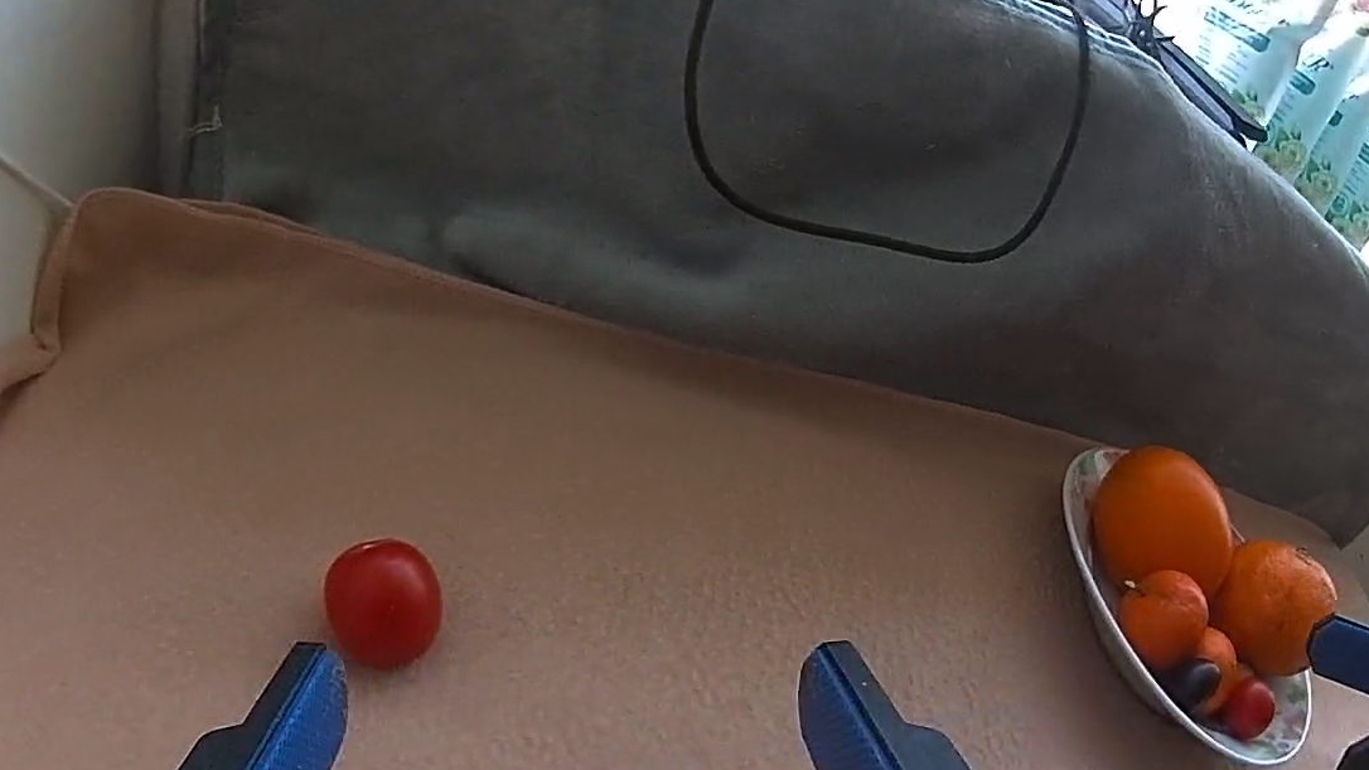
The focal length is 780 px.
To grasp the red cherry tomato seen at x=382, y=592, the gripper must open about 29 mm.
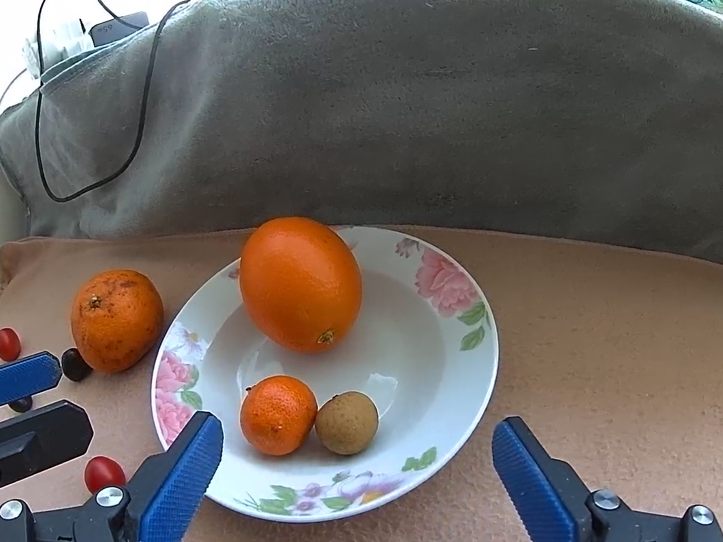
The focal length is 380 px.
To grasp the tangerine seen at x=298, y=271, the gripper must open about 62 mm.
